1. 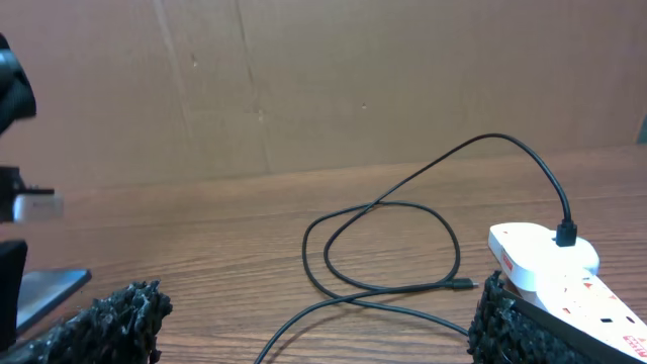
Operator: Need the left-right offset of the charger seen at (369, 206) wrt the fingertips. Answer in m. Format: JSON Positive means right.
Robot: {"right_m": 0.070}
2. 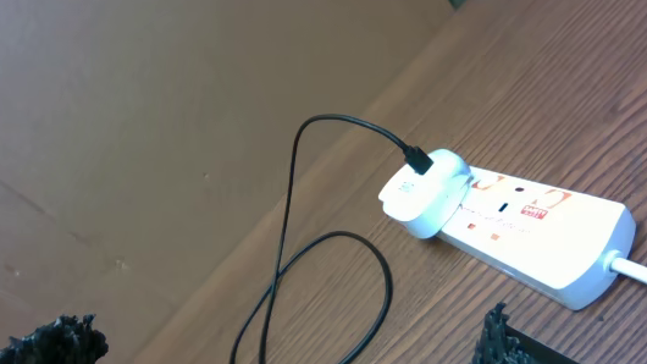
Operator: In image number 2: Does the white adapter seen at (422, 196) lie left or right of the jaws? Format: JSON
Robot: {"estimate": "right"}
